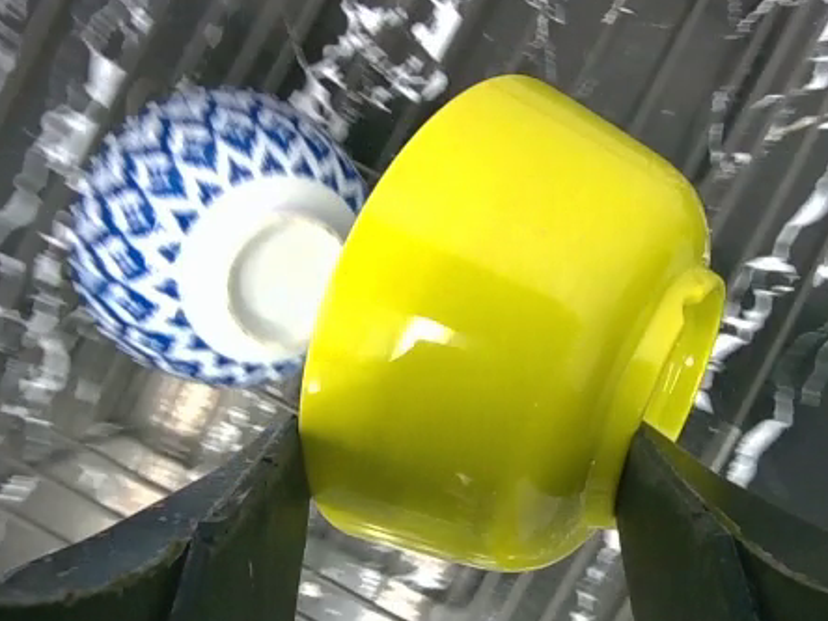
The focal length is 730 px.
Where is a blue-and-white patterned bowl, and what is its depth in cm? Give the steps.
Pixel: (215, 209)
Edges: (154, 366), (259, 96)
Apparent span = √((259 - 154)² + (366 - 96)²) = 290 px
Real span ≈ 10.3 cm
Distance from the camera = focal length · real span / apparent span = 730 · 10.3 / 290 = 25.9 cm
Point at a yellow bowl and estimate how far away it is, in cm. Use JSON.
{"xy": [523, 308], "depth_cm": 12.1}
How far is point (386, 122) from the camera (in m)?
0.34
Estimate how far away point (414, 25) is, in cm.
34.3
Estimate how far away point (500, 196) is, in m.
0.12
